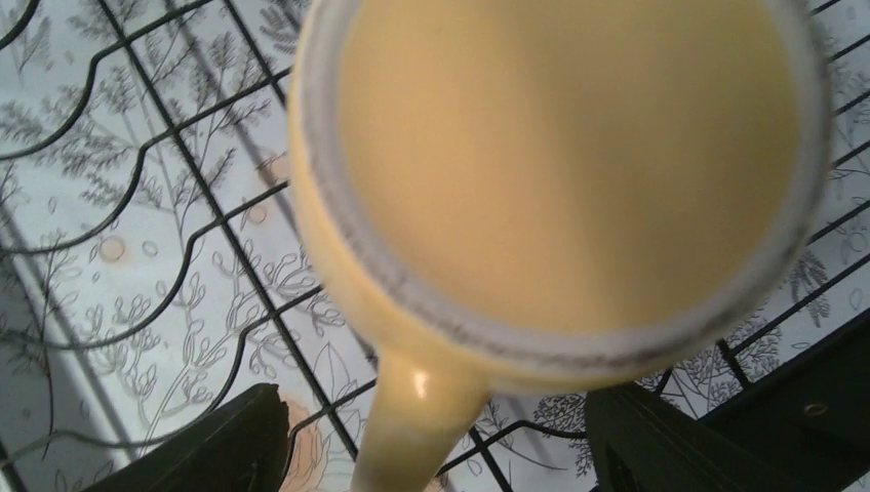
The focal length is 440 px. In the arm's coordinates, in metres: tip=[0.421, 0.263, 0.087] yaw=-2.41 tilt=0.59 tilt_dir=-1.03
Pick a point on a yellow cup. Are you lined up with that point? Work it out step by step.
Yellow cup: at (605, 353)
Spot straight below the gripper: (425, 364)
Gap right in the picture ≈ 0.010 m
Gap up in the picture ≈ 0.016 m
Picture right, in the arm's axes = (cos(yaw), sin(yaw)) = (cos(-2.41), sin(-2.41)) = (-0.744, -0.668)
Picture up, in the arm's axes = (-sin(yaw), cos(yaw)) = (0.668, -0.744)
Move = gap right × picture right + gap up × picture up = 0.010 × (-0.744, -0.668) + 0.016 × (0.668, -0.744) = (0.003, -0.019) m
New position = tip + move = (0.421, 0.263) + (0.003, -0.019) = (0.424, 0.244) m
Distance to move = √(0.003² + (-0.019)²) = 0.019 m
Lined up (within 0.02 m)? 0.019 < 0.02, so yes
